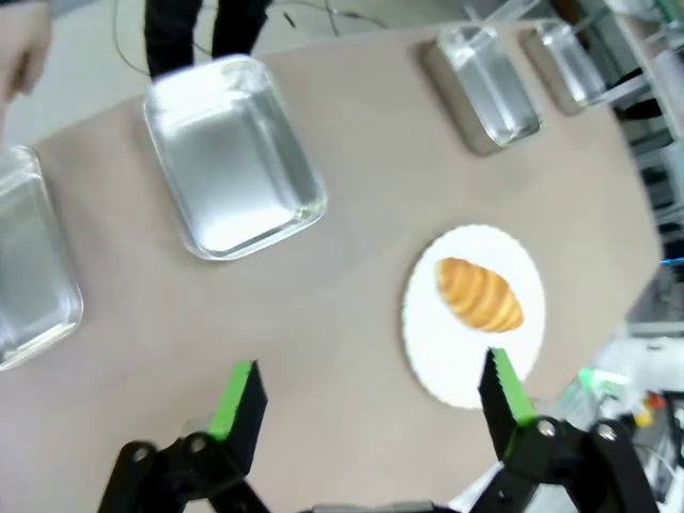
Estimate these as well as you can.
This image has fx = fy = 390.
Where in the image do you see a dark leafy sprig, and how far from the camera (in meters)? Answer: Not in the image.
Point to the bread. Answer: 480,296
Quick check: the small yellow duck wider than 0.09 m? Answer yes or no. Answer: No small yellow duck in view.
